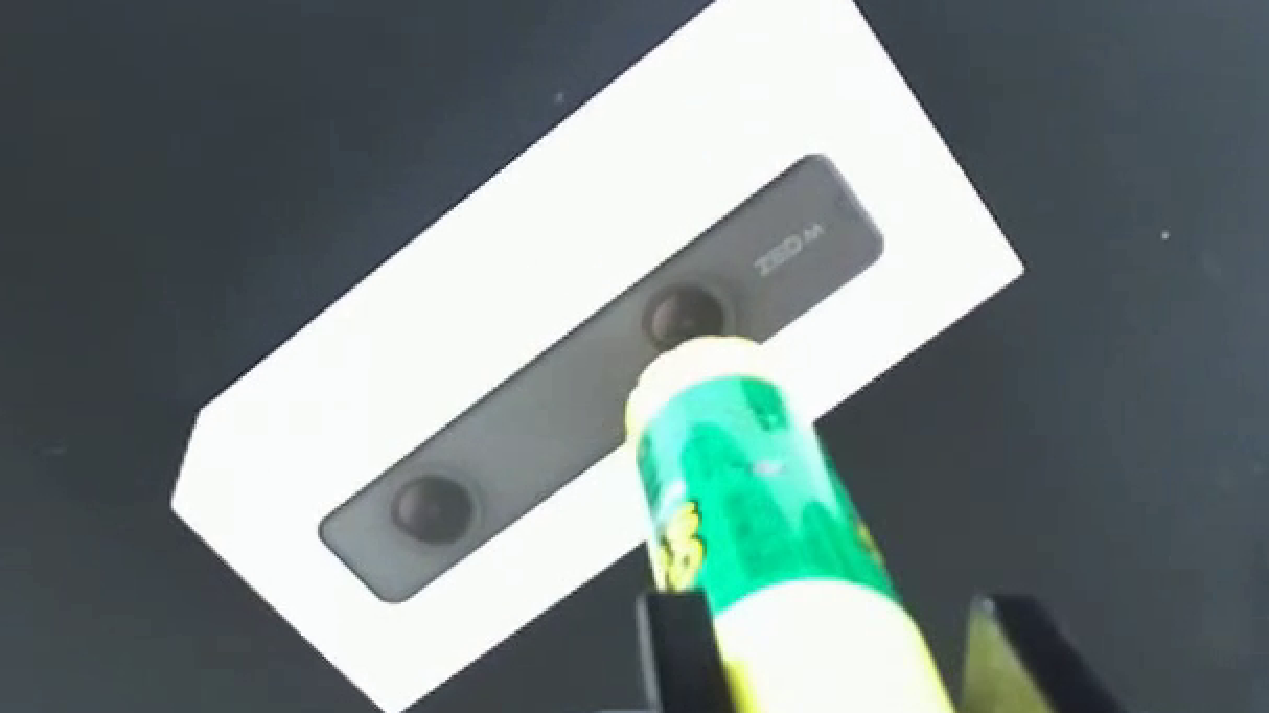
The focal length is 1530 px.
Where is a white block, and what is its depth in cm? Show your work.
Pixel: (504, 287)
Opposite edges: (241, 579), (917, 100)
Span in the image = √((917 − 241)² + (579 − 100)²) = 829 px
True span ≈ 15.3 cm
Depth = focal length × true span ÷ span in the image = 1530 × 15.3 ÷ 829 = 28.2 cm
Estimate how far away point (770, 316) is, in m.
0.28
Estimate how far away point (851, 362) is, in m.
0.29
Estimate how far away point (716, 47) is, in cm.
28.9
